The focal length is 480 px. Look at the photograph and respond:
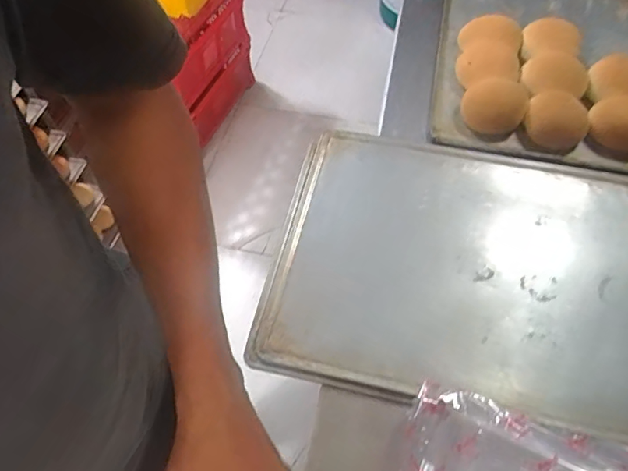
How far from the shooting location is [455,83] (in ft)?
2.302

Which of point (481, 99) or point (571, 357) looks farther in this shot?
point (481, 99)

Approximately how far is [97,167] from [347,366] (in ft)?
1.006

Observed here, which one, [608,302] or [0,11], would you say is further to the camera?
[608,302]

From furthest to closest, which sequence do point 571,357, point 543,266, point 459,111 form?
point 459,111 → point 543,266 → point 571,357

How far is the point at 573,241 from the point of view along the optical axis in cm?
56.2

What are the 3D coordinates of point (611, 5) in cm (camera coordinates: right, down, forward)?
(50.3, -38.8, 81.5)

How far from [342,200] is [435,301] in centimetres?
16.9

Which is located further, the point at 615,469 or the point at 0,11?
the point at 615,469

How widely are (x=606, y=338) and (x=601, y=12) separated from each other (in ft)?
2.014

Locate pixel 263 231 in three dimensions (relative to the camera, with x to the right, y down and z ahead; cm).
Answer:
(-15.1, -1.1, 145.1)

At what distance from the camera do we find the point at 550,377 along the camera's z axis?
482 mm

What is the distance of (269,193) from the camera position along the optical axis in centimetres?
151.8

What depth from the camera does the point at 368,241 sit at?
0.581 meters

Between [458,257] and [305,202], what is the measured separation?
196 millimetres

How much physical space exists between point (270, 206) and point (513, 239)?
99.6 centimetres

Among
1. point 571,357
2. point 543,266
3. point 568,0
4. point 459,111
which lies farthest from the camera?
point 568,0

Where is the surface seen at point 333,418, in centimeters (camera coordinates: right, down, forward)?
(1.9, 17.9, 47.2)

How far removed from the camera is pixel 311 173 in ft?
2.036

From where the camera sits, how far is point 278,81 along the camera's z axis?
6.119 feet

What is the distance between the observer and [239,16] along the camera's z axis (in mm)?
1515

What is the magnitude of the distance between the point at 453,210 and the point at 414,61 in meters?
0.348

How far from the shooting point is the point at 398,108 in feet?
2.779
